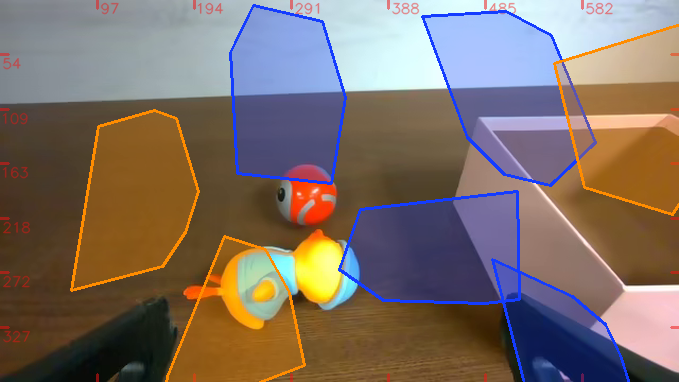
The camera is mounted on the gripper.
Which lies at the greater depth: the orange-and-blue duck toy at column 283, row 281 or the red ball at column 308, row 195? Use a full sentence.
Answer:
Of the orange-and-blue duck toy at column 283, row 281 and the red ball at column 308, row 195, the one farther from the camera is the red ball.
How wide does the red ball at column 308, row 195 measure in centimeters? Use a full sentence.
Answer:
The true width of the red ball at column 308, row 195 is 5.5 centimeters.
